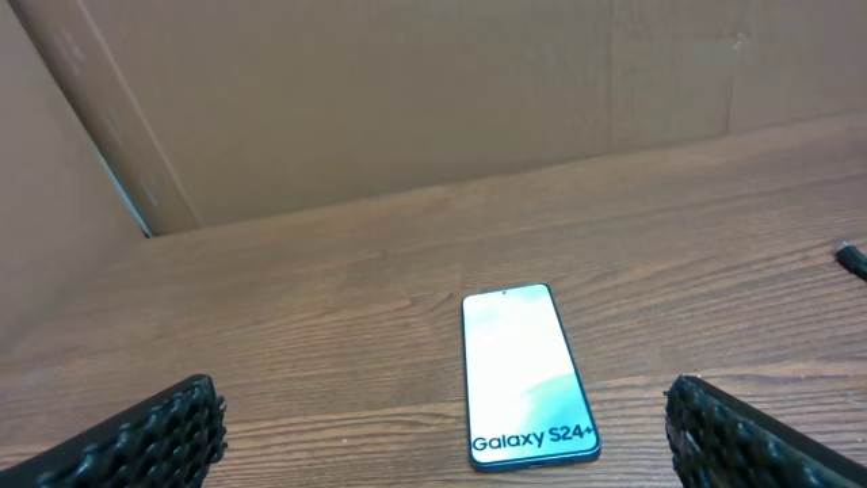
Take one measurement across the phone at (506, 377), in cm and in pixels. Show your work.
Real size ≈ 7.3 cm
Endpoints: (466, 382), (578, 370)
Size in pixels = √((578 - 466)² + (382 - 370)²) = 113 px
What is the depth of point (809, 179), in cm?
42.8
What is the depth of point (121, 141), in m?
0.646
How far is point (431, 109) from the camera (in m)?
0.581
